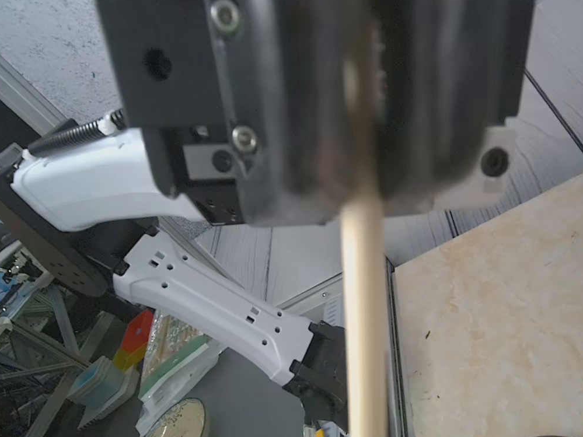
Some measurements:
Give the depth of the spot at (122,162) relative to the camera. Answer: 31 centimeters
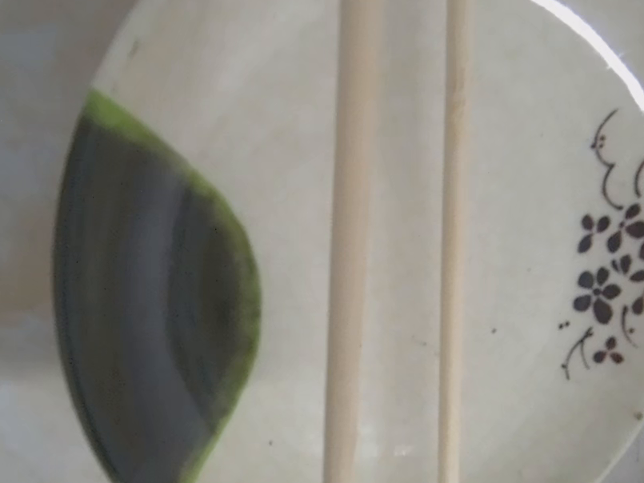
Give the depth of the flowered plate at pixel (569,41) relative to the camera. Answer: 13 centimeters
